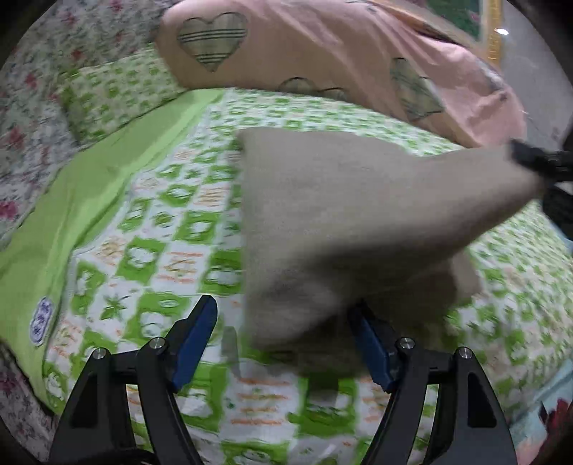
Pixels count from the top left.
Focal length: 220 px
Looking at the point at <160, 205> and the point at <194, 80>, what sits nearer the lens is the point at <160, 205>.
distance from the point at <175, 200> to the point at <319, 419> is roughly 9.3 inches
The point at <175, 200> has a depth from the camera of 8.5 inches.
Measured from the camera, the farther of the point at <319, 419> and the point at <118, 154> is the point at <118, 154>.
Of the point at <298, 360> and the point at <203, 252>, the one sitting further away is the point at <203, 252>.
